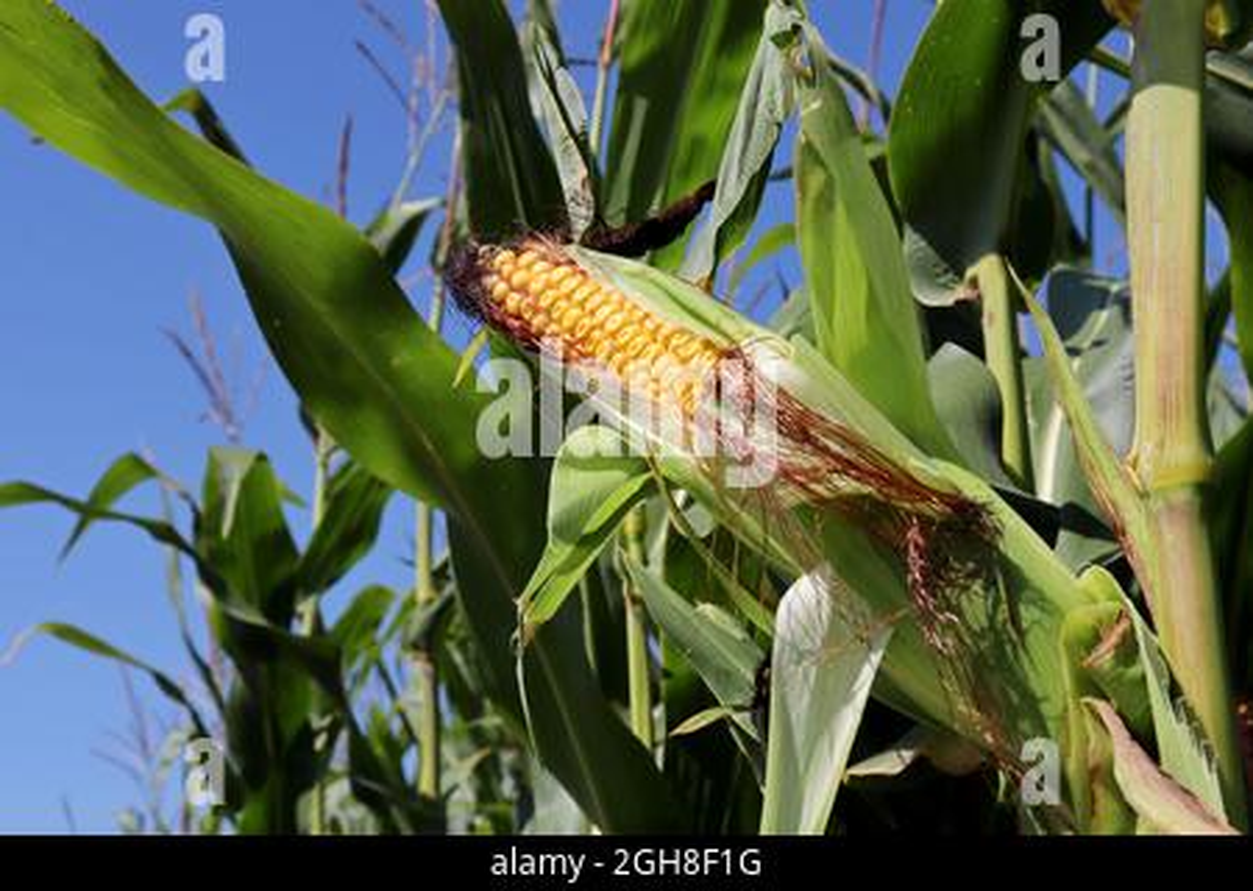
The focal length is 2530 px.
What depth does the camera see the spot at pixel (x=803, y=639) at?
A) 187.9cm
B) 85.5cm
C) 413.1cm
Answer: B
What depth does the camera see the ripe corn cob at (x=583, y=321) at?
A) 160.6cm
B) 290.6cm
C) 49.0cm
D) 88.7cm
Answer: D
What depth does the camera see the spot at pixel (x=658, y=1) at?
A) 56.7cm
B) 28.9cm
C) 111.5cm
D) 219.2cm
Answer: C
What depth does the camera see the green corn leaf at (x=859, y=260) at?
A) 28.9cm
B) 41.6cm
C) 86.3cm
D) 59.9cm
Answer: C
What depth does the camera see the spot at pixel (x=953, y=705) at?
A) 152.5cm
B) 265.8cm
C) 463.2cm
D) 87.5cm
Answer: D
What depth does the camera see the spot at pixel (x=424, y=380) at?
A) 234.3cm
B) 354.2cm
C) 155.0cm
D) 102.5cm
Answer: D
